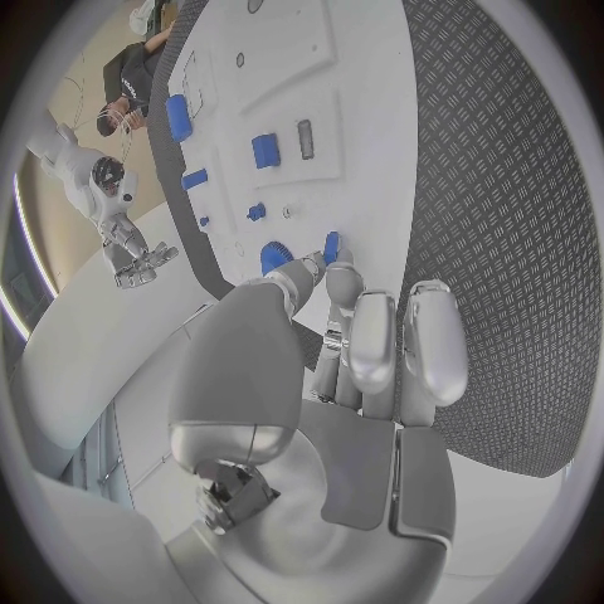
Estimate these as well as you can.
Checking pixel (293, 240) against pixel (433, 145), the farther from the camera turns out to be pixel (293, 240).
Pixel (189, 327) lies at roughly 1474 millimeters from the camera.
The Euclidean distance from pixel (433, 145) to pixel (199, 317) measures 1876 millimeters.
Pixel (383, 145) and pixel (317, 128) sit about 46 millimeters from each other.
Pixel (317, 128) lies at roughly 96 millimeters from the camera.
